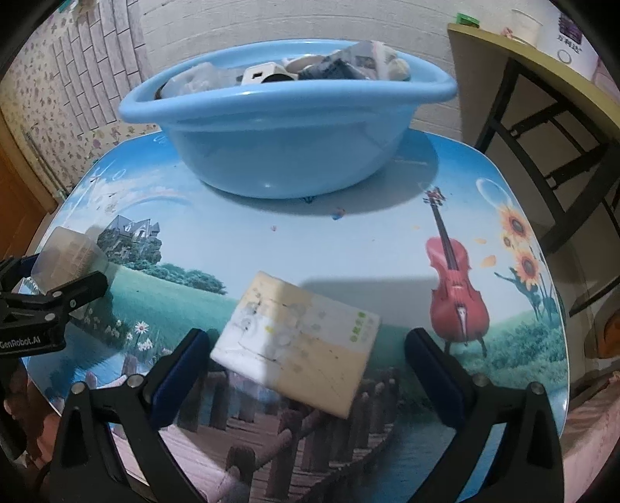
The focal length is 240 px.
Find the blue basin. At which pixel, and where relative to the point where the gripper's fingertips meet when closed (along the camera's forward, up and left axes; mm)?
(287, 132), offset (-32, 95, 10)

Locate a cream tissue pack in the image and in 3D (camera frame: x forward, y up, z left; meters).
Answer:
[298, 341], at (0.092, -0.032, 0.003)

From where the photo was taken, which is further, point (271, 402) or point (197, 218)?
point (197, 218)

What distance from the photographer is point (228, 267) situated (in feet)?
0.450

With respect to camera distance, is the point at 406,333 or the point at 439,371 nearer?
the point at 439,371

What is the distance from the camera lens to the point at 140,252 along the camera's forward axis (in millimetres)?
145

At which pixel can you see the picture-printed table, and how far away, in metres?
[349,240], 0.148 metres

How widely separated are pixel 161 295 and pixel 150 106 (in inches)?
4.26

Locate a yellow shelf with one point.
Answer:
[540,59]

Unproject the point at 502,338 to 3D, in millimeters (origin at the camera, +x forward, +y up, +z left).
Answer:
(107, -49, -124)

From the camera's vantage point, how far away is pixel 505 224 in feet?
0.521

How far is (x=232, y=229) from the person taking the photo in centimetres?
15.4

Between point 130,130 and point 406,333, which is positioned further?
point 130,130

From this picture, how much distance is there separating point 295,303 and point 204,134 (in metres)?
0.093

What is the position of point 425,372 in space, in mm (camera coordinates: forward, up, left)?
(84, -47, -50)

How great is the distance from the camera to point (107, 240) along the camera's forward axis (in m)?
0.154

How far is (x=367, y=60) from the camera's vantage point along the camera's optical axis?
7.8 centimetres

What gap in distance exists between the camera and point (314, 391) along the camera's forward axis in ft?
0.266

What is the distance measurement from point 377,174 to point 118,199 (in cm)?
25.6

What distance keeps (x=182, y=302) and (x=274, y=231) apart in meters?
0.073

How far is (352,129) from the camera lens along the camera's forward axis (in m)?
0.104
